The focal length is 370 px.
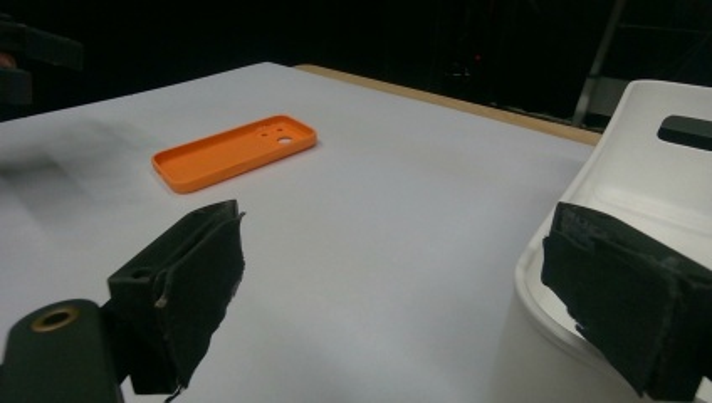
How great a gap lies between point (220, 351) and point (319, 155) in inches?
8.80

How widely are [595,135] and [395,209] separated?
330 millimetres

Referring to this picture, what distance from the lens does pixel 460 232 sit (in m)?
0.268

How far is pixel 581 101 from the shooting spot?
1.501 metres

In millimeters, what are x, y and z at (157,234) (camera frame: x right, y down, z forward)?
(-146, 25, 268)

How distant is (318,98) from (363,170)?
21.6 cm

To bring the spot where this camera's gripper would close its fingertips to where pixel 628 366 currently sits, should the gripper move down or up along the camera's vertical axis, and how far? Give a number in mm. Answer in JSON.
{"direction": "down", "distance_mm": 24}

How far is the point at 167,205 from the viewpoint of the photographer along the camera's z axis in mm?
297

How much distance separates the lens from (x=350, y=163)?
355mm

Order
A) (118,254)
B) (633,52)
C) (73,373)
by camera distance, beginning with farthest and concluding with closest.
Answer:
(633,52)
(118,254)
(73,373)

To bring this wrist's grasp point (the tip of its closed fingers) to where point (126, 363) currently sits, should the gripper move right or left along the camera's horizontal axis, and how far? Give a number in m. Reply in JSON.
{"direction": "left", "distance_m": 0.049}

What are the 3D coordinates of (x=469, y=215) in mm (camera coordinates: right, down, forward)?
(89, 12, 285)

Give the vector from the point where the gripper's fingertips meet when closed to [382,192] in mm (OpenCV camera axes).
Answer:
(14, -14, 201)

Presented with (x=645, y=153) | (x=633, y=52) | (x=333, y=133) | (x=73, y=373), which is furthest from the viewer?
(x=633, y=52)

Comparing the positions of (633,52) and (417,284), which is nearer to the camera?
(417,284)

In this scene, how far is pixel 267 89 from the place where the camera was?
21.40 inches

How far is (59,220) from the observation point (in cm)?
28.1

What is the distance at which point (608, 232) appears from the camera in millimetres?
73

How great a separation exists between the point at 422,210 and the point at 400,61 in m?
1.447

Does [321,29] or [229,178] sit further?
[321,29]

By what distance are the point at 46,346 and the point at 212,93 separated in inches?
21.18

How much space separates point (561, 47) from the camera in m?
1.491

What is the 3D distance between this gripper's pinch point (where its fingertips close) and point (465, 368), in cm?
11.3

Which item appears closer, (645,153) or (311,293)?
(311,293)

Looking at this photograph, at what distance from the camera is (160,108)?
1.579ft

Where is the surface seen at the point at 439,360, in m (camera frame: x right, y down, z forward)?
(0.042, 0.081, 0.184)
